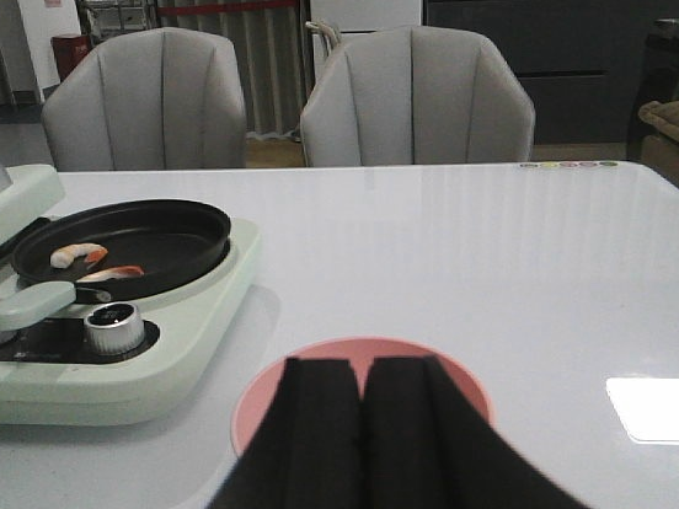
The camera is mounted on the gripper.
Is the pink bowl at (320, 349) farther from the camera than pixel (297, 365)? yes
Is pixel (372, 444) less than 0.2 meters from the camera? yes
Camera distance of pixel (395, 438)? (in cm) About 9 centimeters.
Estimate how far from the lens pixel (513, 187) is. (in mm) I'd estimate 806 millimeters.
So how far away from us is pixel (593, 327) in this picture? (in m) It's 0.49 meters away.
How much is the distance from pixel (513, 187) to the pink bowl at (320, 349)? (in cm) roughly 51 centimeters
